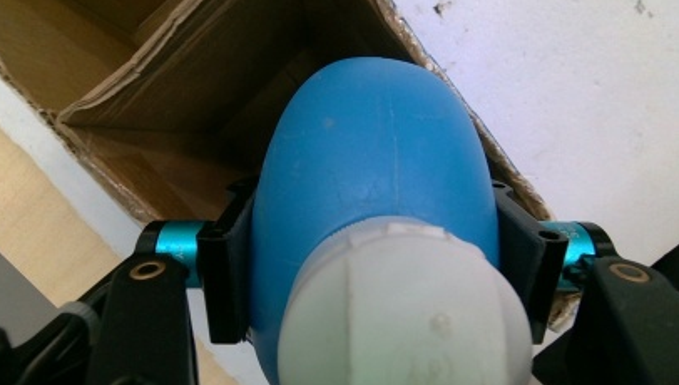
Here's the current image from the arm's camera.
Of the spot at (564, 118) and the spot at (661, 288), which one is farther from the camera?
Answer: the spot at (564, 118)
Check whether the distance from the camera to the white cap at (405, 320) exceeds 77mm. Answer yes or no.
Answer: no
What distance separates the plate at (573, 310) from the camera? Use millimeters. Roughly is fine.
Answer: no plate visible
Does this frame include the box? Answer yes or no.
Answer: yes
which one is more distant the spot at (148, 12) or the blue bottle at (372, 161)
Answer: the spot at (148, 12)
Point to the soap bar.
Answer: not visible
